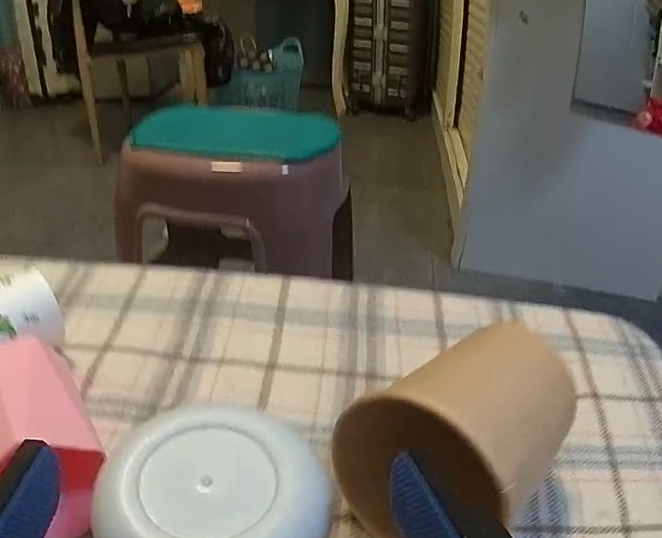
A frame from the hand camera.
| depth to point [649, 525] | 22.0 centimeters. |
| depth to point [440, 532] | 8.7 centimeters. |
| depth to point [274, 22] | 227.5 centimeters. |
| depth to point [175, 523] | 11.6 centimeters. |
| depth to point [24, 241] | 133.7 centimeters. |
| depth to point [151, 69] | 234.9 centimeters. |
